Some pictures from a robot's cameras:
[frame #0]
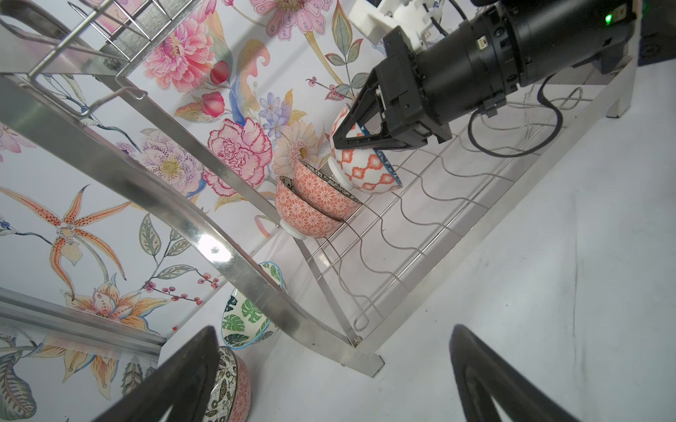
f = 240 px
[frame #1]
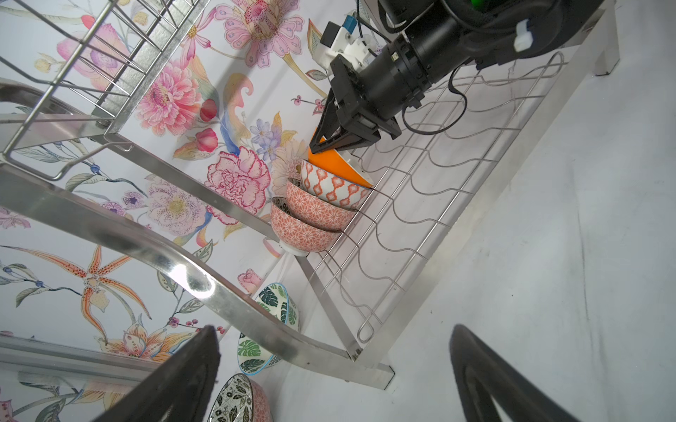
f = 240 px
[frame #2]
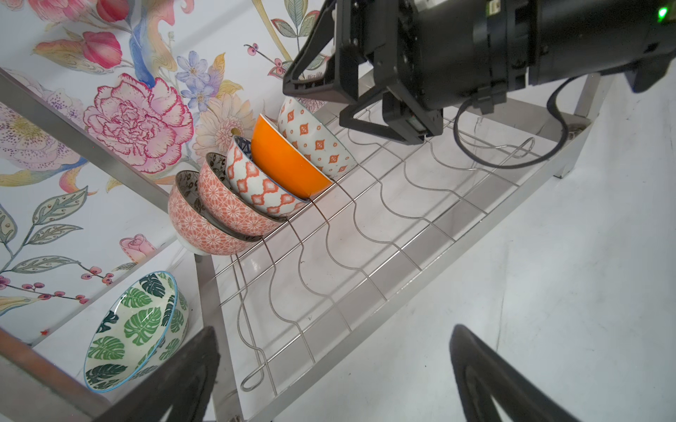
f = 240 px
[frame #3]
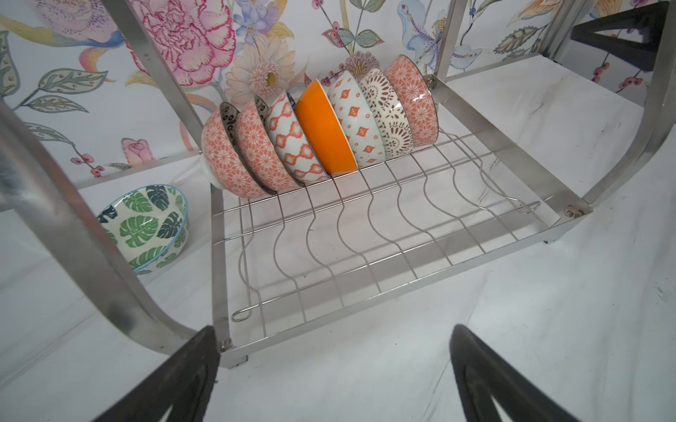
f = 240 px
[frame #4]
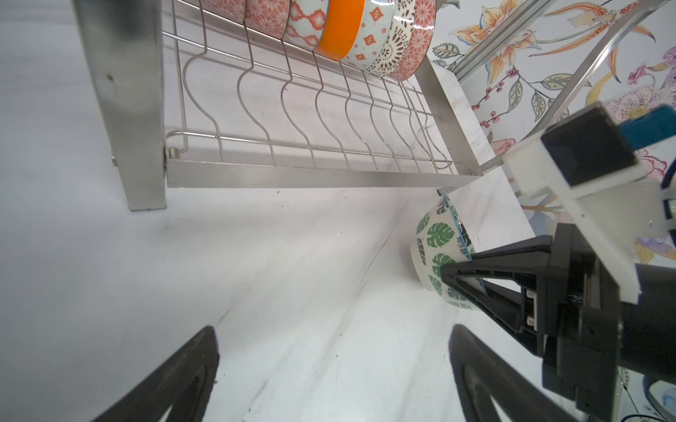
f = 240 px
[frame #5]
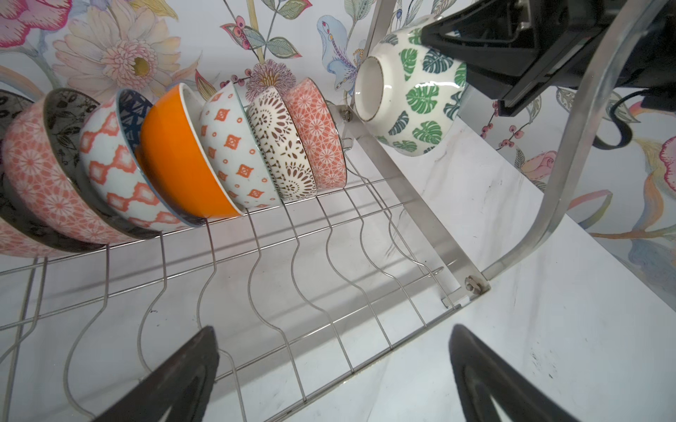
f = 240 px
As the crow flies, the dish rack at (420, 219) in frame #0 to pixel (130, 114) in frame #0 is 49.5 cm.
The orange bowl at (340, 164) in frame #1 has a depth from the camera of 30.4 cm.
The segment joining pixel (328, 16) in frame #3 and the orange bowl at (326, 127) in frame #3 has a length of 26.6 cm.
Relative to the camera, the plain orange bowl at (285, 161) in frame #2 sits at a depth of 24.1 cm.
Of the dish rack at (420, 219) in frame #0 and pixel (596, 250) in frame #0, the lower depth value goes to pixel (596, 250) in frame #0.
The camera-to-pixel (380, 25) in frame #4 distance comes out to 24.6 cm.
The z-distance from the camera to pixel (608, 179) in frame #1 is 20.1 cm.
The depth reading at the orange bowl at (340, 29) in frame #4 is 23.7 cm.
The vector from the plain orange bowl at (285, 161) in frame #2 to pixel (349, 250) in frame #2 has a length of 12.3 cm.
